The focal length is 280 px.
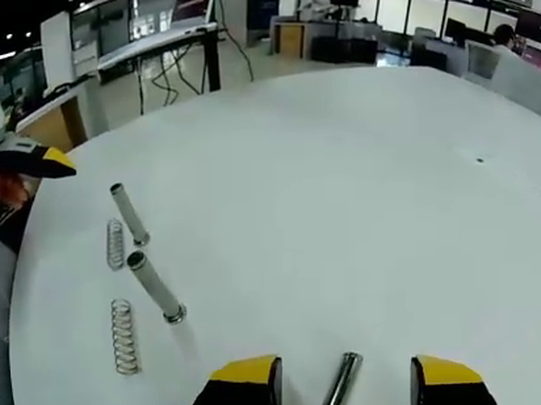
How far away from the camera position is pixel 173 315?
16.7 centimetres

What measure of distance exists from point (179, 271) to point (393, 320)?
0.159 meters

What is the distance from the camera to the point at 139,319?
17.3 centimetres

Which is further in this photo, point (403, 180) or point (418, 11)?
point (418, 11)

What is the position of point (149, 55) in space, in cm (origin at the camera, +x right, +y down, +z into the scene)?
(-26.6, -30.3, 47.7)

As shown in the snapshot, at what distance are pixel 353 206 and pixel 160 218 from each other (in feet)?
0.606

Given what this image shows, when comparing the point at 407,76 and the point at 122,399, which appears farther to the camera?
the point at 407,76

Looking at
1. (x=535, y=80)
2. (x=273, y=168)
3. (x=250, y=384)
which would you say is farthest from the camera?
(x=535, y=80)

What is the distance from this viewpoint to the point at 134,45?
1.807ft

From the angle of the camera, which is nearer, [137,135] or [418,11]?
[137,135]

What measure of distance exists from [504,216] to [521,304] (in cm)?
11.5

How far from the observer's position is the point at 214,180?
0.986ft

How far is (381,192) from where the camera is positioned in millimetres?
257

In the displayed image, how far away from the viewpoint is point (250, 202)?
0.860ft

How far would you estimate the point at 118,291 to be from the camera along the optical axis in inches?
7.64

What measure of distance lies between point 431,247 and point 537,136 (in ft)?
1.841

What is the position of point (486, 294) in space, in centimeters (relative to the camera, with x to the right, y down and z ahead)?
(15.6, 6.5, 15.0)

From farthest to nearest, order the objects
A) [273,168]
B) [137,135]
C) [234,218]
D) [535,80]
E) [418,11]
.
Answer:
[418,11] > [535,80] > [137,135] > [273,168] > [234,218]

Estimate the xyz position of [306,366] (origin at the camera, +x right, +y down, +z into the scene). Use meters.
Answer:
(0.017, 0.092, 0.137)

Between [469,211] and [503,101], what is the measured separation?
2.474 ft

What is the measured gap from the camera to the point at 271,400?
73 millimetres

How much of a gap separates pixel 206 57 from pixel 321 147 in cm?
62.2

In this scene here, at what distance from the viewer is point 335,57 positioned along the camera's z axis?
419.4 centimetres
